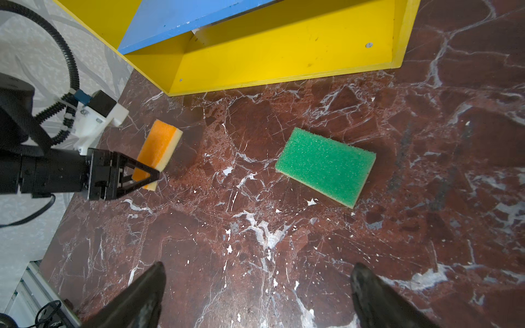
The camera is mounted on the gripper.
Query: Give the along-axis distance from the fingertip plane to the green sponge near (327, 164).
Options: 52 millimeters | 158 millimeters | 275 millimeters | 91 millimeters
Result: 158 millimeters
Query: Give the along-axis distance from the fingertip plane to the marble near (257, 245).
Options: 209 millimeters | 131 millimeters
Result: 131 millimeters
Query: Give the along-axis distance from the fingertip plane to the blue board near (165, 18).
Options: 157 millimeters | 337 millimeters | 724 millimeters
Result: 337 millimeters
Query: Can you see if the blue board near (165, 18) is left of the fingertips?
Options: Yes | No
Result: Yes
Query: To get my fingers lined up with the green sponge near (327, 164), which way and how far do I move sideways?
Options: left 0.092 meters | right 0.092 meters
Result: right 0.092 meters
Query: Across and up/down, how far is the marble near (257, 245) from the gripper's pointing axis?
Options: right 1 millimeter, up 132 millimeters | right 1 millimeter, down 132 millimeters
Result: right 1 millimeter, down 132 millimeters
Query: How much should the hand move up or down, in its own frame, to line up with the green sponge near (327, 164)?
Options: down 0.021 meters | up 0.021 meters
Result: down 0.021 meters
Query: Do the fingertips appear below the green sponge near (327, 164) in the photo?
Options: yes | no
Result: yes
